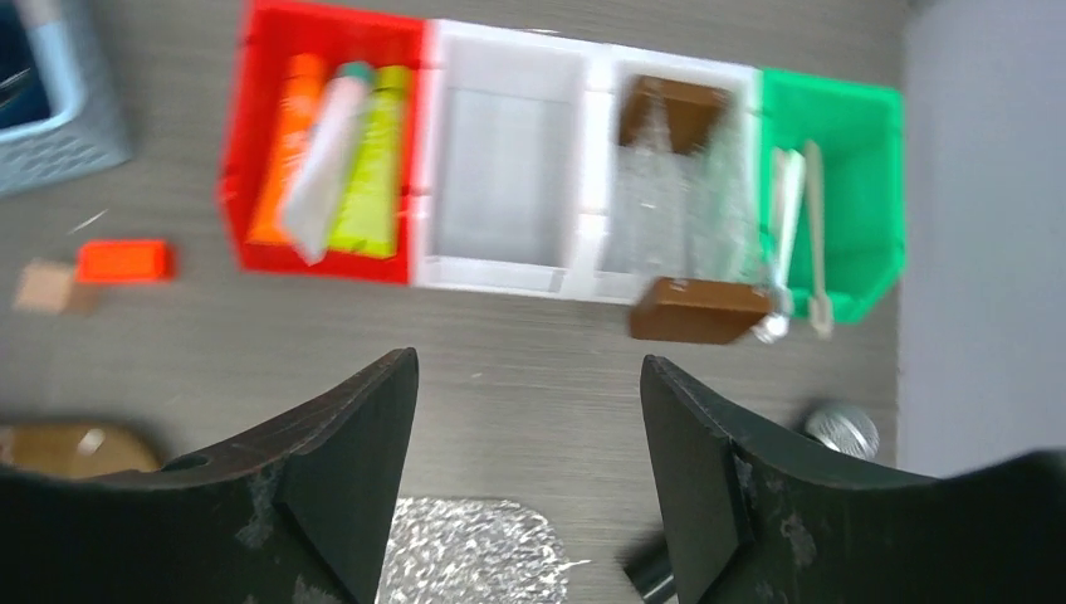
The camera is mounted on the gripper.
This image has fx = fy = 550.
- From this vantage point, how far off is the small orange block located at column 135, row 261? Round it. Reply in plain English.
- Roughly 15 inches from the viewpoint.
- Camera-to-small cube located at column 53, row 295 range? Round it. Reply in plain English.
- The small cube located at column 53, row 295 sits about 14 inches away.
- The small orange block located at column 135, row 261 less wide than 2 inches?
- Yes.
